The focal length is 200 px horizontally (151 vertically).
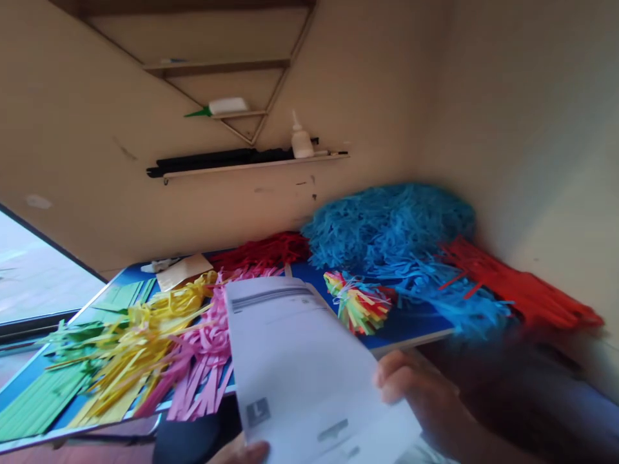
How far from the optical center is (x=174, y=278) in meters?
0.694

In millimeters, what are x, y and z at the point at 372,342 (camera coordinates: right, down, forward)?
(128, 297, 405)

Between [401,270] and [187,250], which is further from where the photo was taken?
[187,250]

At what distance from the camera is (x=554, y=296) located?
0.418 meters

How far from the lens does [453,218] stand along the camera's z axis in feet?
1.968

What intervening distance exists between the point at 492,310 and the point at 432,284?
12.9cm

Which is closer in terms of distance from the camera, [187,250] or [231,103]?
[231,103]

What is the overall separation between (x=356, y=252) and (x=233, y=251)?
0.459 m

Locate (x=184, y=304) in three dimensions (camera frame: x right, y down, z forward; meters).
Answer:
(-0.340, 0.264, 0.580)

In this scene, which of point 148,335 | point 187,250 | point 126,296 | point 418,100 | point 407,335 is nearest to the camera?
point 407,335

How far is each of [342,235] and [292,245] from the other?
0.676 feet

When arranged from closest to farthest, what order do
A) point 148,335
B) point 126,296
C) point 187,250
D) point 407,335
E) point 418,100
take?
point 407,335, point 148,335, point 418,100, point 126,296, point 187,250

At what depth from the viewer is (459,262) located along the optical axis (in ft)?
1.848

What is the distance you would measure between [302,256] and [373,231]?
269 millimetres

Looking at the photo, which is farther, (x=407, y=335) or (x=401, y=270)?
(x=401, y=270)

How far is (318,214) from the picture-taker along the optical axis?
0.706 meters

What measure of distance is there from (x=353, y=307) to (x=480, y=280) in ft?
1.159

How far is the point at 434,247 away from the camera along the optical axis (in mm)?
575

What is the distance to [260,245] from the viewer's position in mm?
790

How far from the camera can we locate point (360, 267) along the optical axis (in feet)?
2.085

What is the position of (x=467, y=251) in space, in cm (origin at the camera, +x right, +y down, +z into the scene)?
(48.3, 8.2, 59.0)

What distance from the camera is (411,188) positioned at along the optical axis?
0.670 meters

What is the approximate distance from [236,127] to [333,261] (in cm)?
60.4
